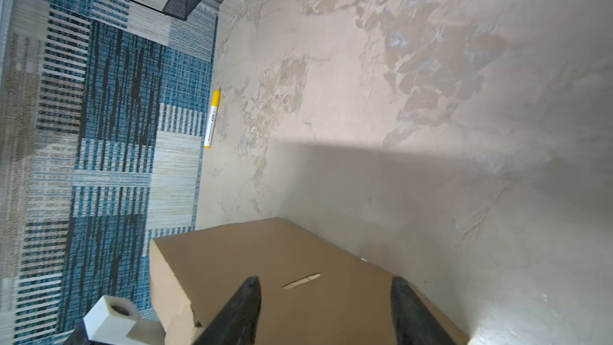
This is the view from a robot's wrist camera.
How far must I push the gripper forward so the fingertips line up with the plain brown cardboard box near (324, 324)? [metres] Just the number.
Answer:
0.027
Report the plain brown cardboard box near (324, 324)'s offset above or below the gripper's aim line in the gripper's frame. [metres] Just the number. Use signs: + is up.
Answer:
-0.068
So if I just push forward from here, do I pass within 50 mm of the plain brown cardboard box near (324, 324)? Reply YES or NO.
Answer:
NO
